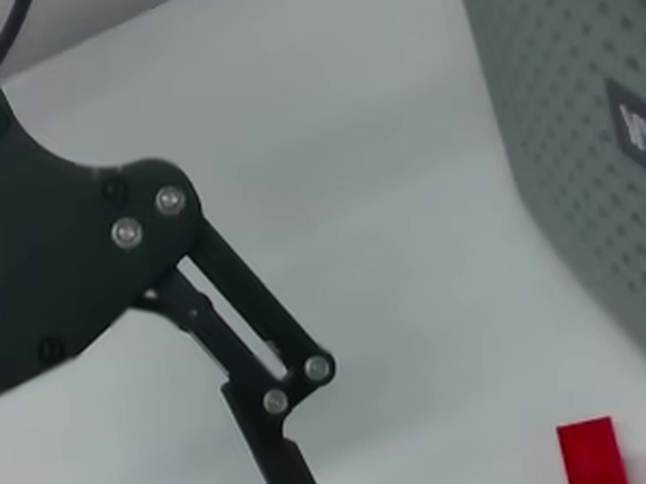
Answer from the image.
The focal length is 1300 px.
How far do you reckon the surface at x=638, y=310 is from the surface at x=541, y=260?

0.080 m.

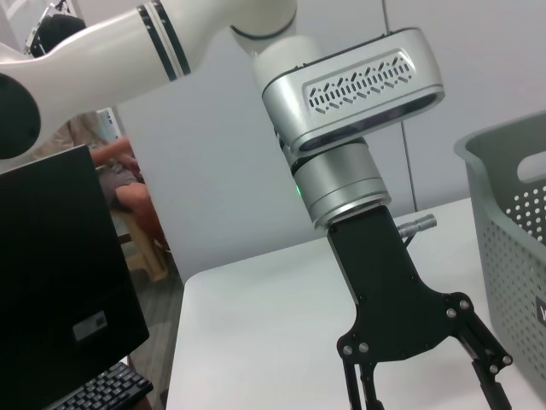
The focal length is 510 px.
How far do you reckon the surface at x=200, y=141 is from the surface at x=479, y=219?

0.431 m.

